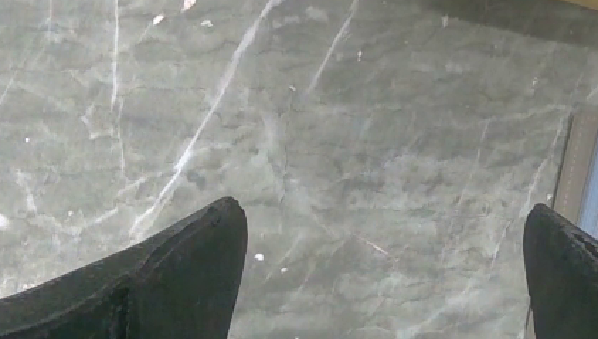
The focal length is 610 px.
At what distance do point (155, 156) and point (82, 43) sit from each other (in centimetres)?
4.9

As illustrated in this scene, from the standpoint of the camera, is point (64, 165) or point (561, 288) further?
point (64, 165)

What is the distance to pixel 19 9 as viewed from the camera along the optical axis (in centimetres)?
23.7

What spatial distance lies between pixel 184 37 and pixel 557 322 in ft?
0.582

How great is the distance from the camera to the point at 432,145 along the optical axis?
0.249 metres

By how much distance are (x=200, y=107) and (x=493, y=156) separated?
12.1cm

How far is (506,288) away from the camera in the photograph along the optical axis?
258mm

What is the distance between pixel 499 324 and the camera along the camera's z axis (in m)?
0.260

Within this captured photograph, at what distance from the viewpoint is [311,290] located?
0.254 metres

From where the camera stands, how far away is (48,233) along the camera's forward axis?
0.811 ft

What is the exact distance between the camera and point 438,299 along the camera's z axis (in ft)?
0.844

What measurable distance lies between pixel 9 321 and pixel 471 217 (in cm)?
20.2

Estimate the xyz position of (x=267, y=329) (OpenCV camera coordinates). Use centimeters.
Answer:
(-1.1, 6.4, 25.5)

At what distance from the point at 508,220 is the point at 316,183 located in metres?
0.084

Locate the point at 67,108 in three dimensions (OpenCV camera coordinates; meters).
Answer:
(-0.083, -0.023, 0.242)

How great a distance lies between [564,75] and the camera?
248 millimetres

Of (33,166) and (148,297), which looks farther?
(33,166)

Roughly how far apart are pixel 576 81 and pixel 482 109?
45mm

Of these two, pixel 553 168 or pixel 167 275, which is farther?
pixel 553 168

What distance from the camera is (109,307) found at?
0.090 meters

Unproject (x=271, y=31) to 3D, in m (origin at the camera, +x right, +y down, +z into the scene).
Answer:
(-0.010, -0.054, 0.242)
